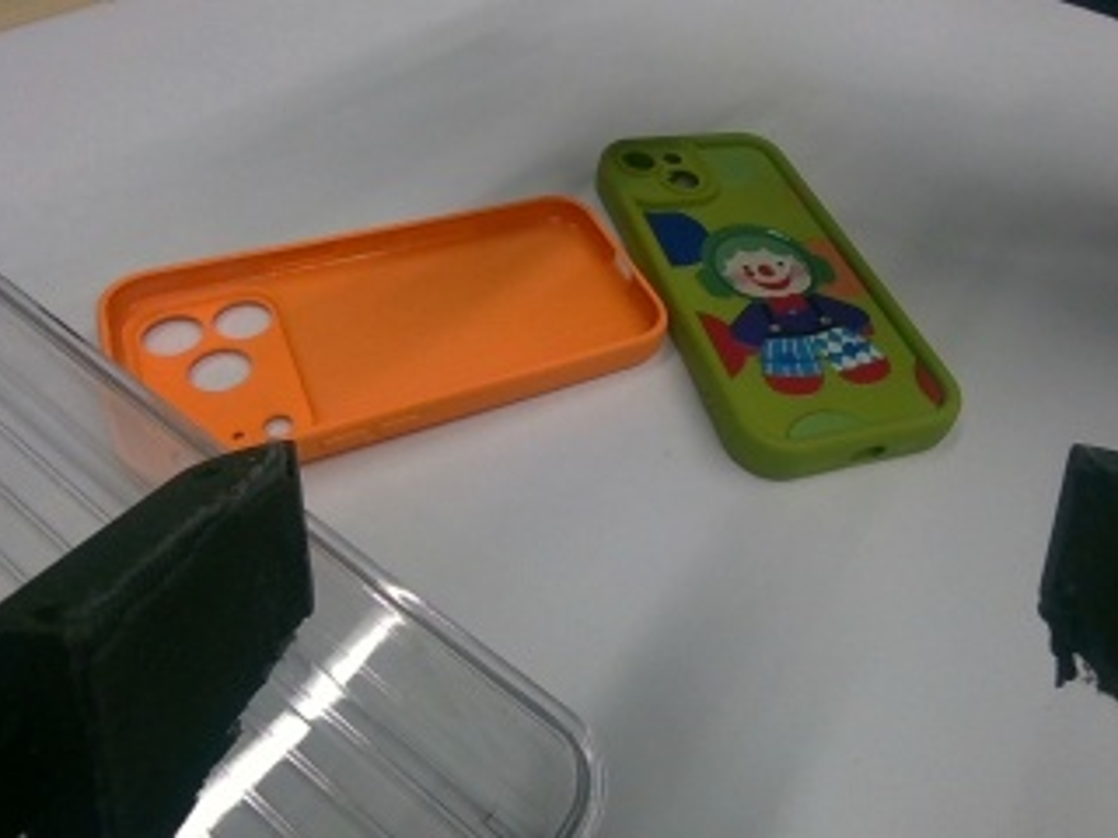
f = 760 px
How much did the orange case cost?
I can't tell its price from a photo.
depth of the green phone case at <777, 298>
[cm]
Around 24.7 centimeters
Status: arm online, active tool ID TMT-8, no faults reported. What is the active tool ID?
The active tool ID is TMT-8.
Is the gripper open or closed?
It's open.
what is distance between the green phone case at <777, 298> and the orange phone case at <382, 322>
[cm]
Around 12.5 centimeters
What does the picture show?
An orange phone case and a green one with a clown design lie on a white surface, with a clear plastic tray and dark gripper fingers in front.
